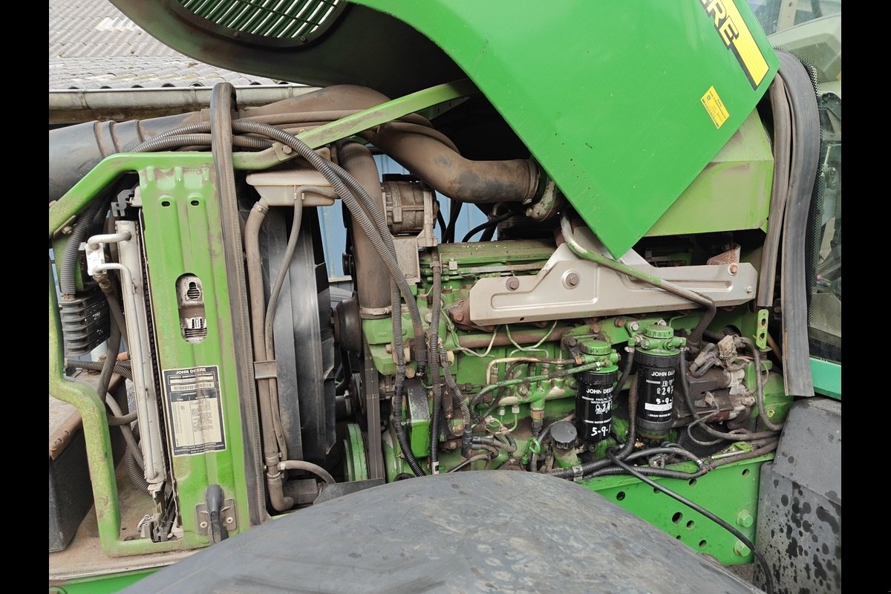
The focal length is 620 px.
Relative to the camera, the information sticker on radiator at pixel x=194, y=410 sits at a depth of 1.18 m.
Between the point at x=618, y=90 and the point at x=799, y=148, the lens is nearest to the point at x=618, y=90.
The distance between the lens and the metal bracket at pixel x=603, y=286 is 1.38 m.
Seen from the camera, the point at x=442, y=270 lies at a depth of 1.40 m.
From the look of it, the point at x=535, y=67 is 1.15 m from the camera.
